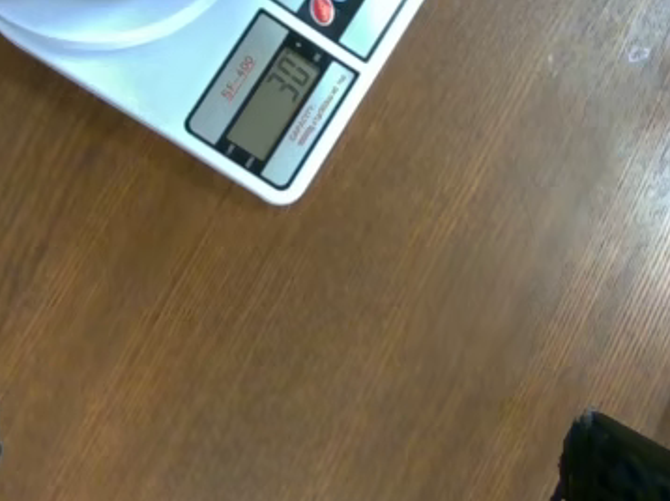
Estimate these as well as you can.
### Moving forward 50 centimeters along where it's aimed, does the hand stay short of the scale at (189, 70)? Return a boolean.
False

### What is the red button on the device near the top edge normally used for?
It is normally pressed to operate the device, such as to switch it on or off.

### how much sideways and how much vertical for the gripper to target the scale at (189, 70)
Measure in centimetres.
4.5 centimeters left; 1.4 centimeters up

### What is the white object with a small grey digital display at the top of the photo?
A digital kitchen scale

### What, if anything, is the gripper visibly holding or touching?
Nothing that can be seen

